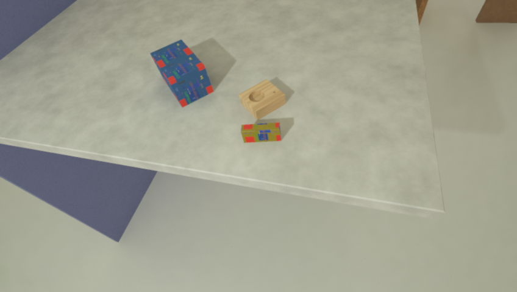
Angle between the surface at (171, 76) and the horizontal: 1 deg
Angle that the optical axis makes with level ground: 52 deg
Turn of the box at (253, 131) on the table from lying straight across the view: 2 deg
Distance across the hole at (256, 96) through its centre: 0.031m
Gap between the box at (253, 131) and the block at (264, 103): 0.037m
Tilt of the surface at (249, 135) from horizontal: 90 deg
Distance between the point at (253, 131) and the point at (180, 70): 0.204m
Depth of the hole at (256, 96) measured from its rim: 0.009m
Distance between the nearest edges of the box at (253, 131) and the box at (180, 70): 0.151m
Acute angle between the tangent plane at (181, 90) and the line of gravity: 0 deg
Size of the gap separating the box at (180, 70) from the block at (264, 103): 0.077m
